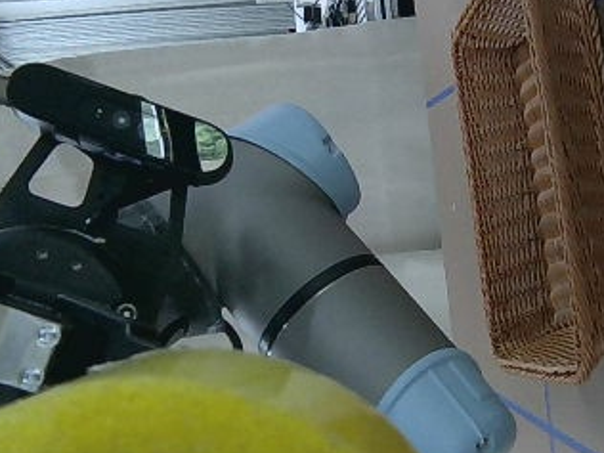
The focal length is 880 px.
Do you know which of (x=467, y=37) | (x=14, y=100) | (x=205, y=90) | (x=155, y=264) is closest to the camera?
(x=14, y=100)

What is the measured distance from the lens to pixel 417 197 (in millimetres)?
1868

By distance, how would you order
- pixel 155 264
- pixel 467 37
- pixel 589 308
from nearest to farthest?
pixel 155 264, pixel 589 308, pixel 467 37

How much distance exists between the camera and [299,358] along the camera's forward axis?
434mm

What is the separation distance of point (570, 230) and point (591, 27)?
165 mm

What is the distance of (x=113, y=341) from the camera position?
25.5cm

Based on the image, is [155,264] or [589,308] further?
[589,308]

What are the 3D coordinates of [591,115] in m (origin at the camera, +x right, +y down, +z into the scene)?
(0.220, -0.084, 0.653)

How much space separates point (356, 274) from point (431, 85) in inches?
33.62

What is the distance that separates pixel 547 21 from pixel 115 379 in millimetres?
597

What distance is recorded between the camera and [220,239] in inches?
17.81

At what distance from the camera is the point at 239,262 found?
450mm

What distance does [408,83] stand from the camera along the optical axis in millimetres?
1874

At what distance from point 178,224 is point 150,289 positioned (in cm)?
3.0

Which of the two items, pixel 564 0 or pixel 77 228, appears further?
pixel 564 0

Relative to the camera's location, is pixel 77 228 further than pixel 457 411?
No

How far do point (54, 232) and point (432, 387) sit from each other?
0.186 m

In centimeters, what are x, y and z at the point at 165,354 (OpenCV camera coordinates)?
(-1.9, 1.8, 12.3)

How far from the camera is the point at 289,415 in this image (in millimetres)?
107

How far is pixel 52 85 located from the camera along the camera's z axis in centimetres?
35.5

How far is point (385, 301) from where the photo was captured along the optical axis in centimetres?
43.9

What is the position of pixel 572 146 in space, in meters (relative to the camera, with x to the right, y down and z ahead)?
(0.200, -0.059, 0.639)

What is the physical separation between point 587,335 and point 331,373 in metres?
0.273
